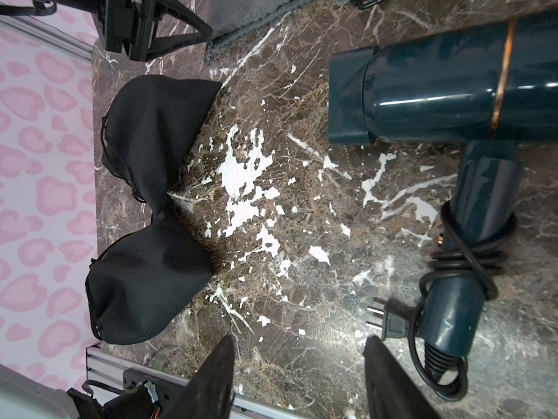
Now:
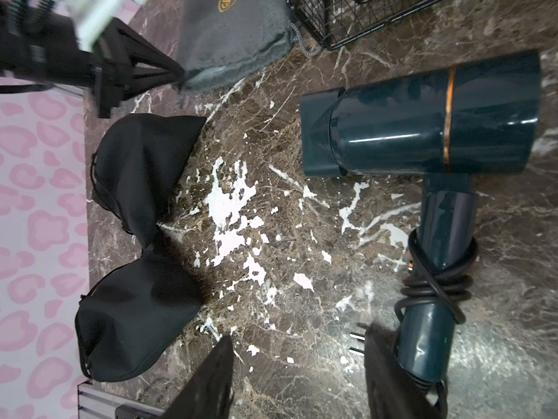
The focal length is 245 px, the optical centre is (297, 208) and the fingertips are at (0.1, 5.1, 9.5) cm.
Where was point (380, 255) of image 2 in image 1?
[404, 230]
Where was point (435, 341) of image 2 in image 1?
[463, 315]
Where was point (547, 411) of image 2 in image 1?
out of view
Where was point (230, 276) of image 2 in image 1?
[242, 247]
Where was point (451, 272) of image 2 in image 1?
[487, 245]
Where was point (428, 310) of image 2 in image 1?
[458, 284]
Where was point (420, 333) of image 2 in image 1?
[448, 307]
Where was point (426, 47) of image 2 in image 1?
[472, 5]
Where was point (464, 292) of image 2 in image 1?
[498, 268]
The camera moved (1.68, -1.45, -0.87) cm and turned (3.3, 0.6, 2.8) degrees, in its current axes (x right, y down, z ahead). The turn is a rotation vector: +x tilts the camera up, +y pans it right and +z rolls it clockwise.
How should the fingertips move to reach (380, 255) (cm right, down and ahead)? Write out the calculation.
Match in image 1: (404, 230)
Lens distortion: small
Without the rotation = (404, 230) rotated by (-3.3, -0.6, -2.8) degrees = (403, 239)
Shift in x = 403 - 380 = 23 px
Pixels from centre = 403 - 297 = 106 px
Depth = (focal length * move right - pixels from centre * move ahead) / shift = (245 * 1.68 - 106 * (-0.87)) / 23 = (411.6 - (-92.22)) / 23 = 503.82 / 23 = 21.9 cm
Right of the camera ~ 7.4 cm
Down from the camera ~ 3.9 cm
From the fingertips = (right, down, depth) - fingertips = (7.4, 3.9, 21.9) - (0.1, 5.1, 9.5) = (7.3, -1.2, 12.4) cm
Between the fingers? no
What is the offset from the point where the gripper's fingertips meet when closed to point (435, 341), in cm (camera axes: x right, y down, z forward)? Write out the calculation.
Match in image 1: (463, 315)
Lens distortion: small
Without the rotation = (463, 315) rotated by (-3.3, -0.6, -2.8) degrees = (469, 323)
Shift in x = 469 - 435 = 34 px
Pixels from centre = 469 - 297 = 172 px
Depth = (focal length * move right - pixels from centre * move ahead) / shift = (245 * 1.68 - 172 * (-0.87)) / 34 = (411.6 - (-149.64)) / 34 = 561.24 / 34 = 16.5 cm
Right of the camera ~ 9.3 cm
Down from the camera ~ 8.3 cm
From the fingertips = (right, down, depth) - fingertips = (9.3, 8.3, 16.5) - (0.1, 5.1, 9.5) = (9.2, 3.2, 7.0) cm
Between the fingers? no
